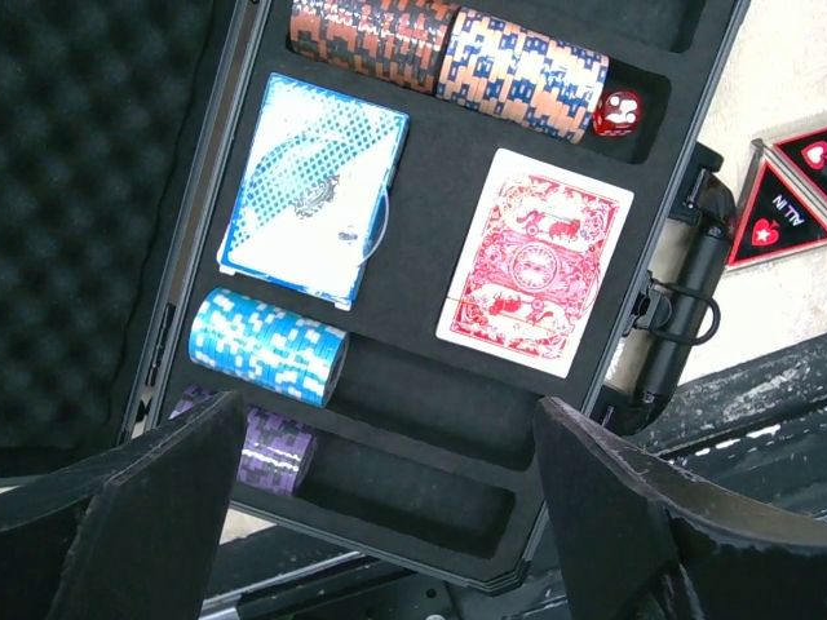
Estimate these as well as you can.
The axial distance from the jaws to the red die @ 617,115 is 0.160 metres.
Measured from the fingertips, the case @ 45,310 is 0.197 metres away.
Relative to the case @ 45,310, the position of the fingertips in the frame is lower.
